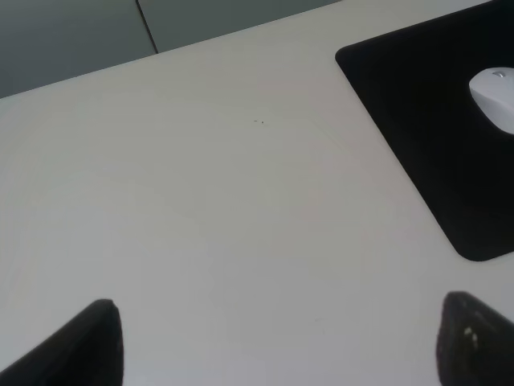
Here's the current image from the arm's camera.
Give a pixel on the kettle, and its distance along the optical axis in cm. I can't find the kettle in this picture.
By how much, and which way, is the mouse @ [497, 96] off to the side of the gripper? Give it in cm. Right 22 cm.
